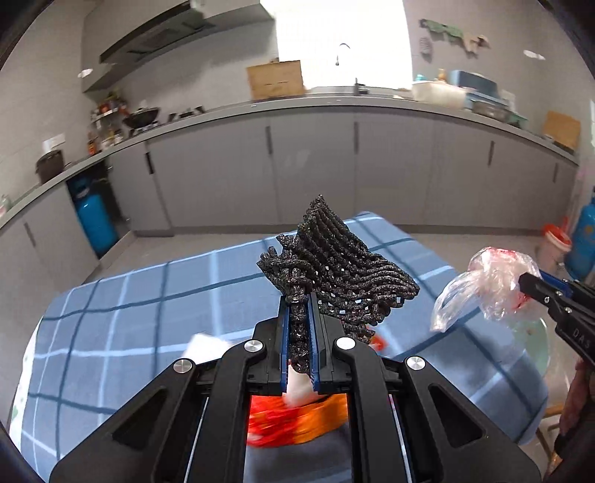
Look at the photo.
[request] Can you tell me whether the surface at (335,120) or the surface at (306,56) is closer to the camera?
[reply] The surface at (335,120).
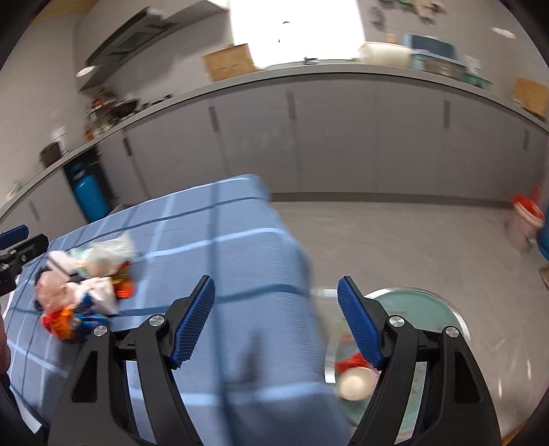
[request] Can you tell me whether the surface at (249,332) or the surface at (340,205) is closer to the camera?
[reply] The surface at (249,332).
